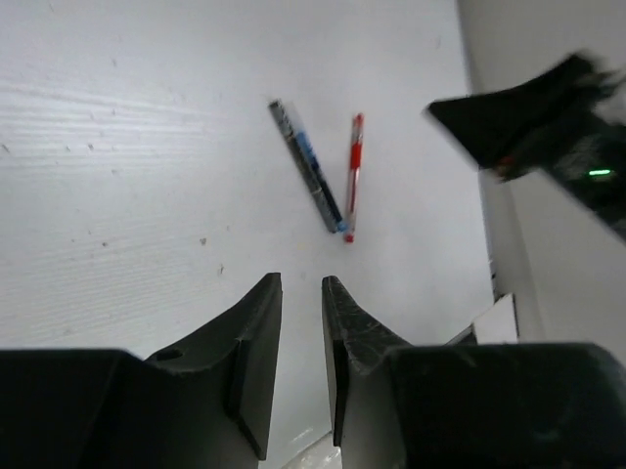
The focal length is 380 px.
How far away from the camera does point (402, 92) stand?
0.52 meters

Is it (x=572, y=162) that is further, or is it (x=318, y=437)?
(x=318, y=437)

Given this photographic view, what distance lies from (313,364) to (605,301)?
1.971 ft

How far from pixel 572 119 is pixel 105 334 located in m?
0.34

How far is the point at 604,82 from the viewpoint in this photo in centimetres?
24.5

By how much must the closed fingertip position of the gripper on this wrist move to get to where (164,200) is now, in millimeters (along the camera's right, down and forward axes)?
(-103, -44, 125)

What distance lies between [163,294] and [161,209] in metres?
0.06

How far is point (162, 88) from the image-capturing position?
0.28 metres

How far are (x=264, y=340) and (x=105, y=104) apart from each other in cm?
22.4

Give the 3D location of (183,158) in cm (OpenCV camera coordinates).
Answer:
(-9.9, -6.1, 28.6)

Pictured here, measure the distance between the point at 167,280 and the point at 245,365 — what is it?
215 mm

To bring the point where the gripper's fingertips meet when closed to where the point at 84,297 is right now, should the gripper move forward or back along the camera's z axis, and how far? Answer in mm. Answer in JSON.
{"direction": "forward", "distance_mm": 84}

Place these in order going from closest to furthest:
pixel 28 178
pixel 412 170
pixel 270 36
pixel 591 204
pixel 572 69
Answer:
1. pixel 28 178
2. pixel 572 69
3. pixel 591 204
4. pixel 270 36
5. pixel 412 170

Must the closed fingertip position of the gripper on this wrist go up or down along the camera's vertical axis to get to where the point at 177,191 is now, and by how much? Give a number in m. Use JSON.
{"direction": "up", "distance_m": 0.052}

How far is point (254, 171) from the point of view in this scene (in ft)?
1.09

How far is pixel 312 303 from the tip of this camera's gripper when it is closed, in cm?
22.8

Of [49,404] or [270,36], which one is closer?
[49,404]

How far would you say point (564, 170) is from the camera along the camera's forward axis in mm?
274

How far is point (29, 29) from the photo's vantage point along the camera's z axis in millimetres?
222

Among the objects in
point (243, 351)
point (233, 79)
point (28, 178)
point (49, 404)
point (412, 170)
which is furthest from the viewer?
point (412, 170)

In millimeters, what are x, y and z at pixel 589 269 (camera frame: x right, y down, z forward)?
(492, 52, 682)

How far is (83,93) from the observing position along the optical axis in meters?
0.24

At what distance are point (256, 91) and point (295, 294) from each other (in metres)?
0.19

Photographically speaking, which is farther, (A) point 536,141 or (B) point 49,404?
(A) point 536,141

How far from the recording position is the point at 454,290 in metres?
0.59

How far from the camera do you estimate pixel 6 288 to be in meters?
0.21

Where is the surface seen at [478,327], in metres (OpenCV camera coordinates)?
(0.274, 0.148, 0.641)
